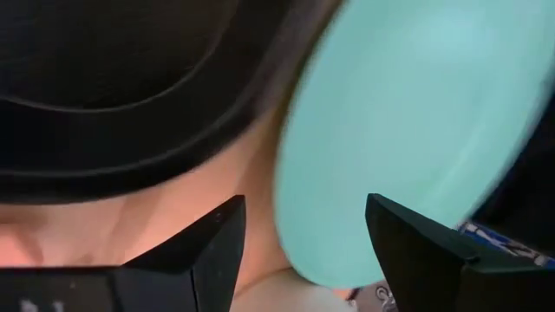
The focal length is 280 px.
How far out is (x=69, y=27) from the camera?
0.262 ft

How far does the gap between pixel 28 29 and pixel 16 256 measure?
79 mm

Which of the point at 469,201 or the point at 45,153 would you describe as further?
the point at 469,201

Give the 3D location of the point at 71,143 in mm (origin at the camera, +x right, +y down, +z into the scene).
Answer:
(-67, -5, 89)

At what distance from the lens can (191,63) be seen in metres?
0.102

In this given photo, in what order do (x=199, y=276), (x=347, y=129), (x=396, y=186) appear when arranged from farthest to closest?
(x=396, y=186) → (x=347, y=129) → (x=199, y=276)

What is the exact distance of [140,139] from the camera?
99 millimetres

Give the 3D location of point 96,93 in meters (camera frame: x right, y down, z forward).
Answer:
(-0.060, -0.021, 0.090)

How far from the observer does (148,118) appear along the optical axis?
0.100 metres

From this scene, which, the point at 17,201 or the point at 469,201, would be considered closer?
the point at 17,201

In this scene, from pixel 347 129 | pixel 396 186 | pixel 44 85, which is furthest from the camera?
pixel 396 186

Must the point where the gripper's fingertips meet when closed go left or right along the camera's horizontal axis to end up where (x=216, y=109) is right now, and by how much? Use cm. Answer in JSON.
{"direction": "left", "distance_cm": 3.4}

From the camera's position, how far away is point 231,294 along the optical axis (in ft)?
0.280

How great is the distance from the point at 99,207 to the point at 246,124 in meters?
0.066

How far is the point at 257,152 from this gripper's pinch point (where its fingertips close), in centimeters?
4.4

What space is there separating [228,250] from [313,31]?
0.097 m

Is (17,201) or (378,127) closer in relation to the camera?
(17,201)

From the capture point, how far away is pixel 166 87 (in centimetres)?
10.1

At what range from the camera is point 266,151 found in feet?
0.472

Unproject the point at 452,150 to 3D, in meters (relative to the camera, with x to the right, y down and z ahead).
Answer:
(0.148, -0.007, 0.238)

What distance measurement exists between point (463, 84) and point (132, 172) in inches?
9.00

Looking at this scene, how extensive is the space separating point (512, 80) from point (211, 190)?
9.52 inches

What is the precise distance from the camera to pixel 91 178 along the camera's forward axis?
0.093 m

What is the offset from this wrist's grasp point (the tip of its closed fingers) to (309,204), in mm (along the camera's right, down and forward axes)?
(8, 10, 64)

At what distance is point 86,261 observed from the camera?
0.115 m

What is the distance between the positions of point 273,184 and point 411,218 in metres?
0.088

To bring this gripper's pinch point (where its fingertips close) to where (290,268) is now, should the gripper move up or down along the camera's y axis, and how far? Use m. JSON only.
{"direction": "down", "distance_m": 0.060}
